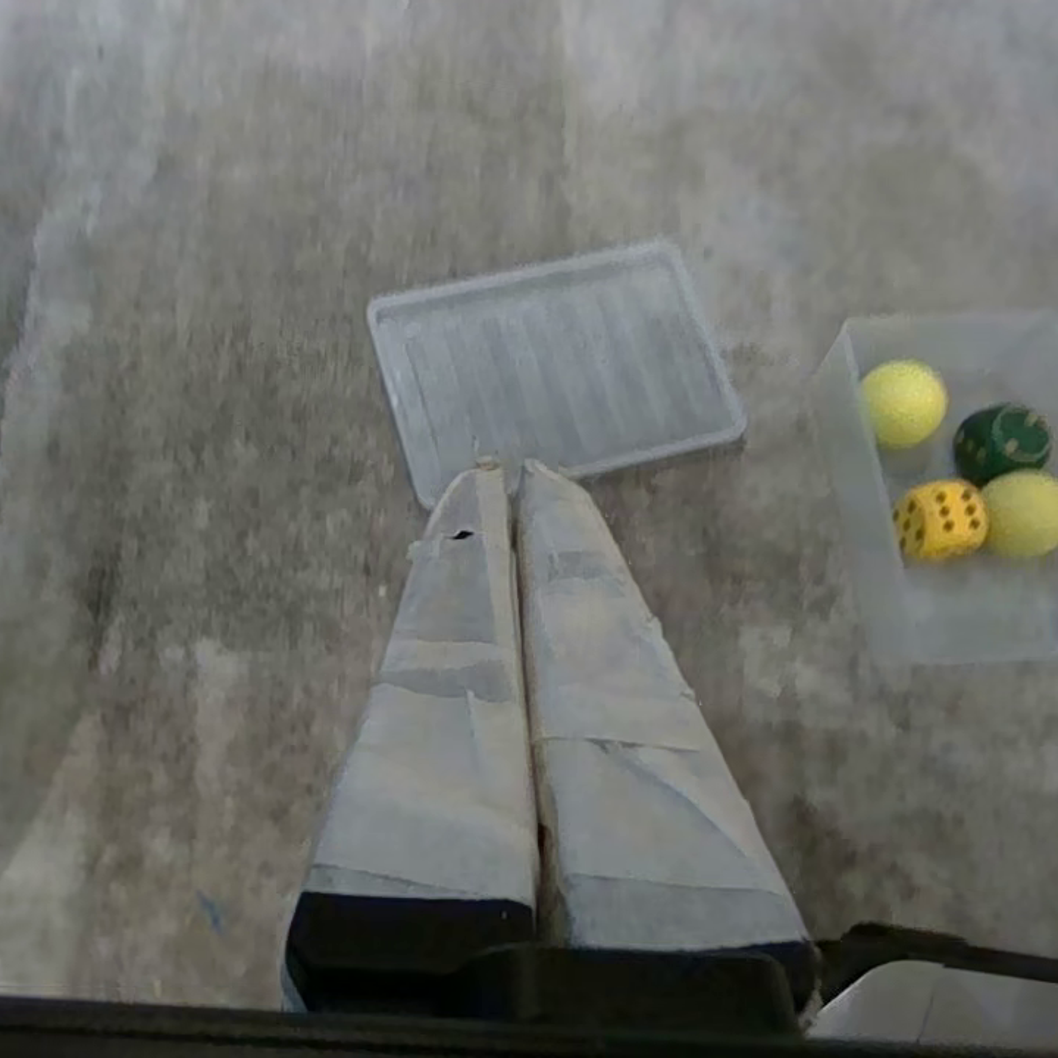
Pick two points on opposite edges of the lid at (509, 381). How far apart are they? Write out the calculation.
Actual size ≈ 27.5 cm
Endpoints: (391, 406), (713, 339)
Apparent size = sqrt((713 - 391)^2 + (406 - 339)^2) = 329 px
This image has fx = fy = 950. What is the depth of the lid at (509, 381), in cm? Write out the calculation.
Distance from the camera = focal length * actual size / apparent size = 950 * 27.5 / 329 = 79.4 cm
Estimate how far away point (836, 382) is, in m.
0.746
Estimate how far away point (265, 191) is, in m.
0.803
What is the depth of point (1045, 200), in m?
0.849
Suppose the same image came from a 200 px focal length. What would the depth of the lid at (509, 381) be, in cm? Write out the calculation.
Distance from the camera = focal length * actual size / apparent size = 200 * 27.5 / 329 = 16.7 cm
